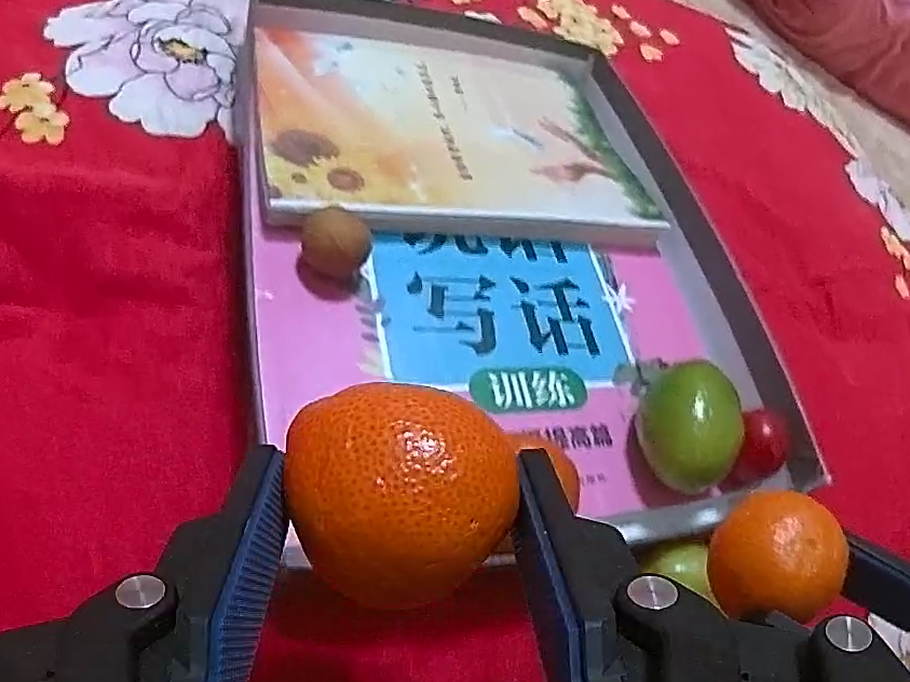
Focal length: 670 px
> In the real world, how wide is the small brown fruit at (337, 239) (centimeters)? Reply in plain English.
Around 2.6 centimeters, I'd say.
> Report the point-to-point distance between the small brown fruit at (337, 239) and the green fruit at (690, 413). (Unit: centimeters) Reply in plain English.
Close to 14.6 centimeters.
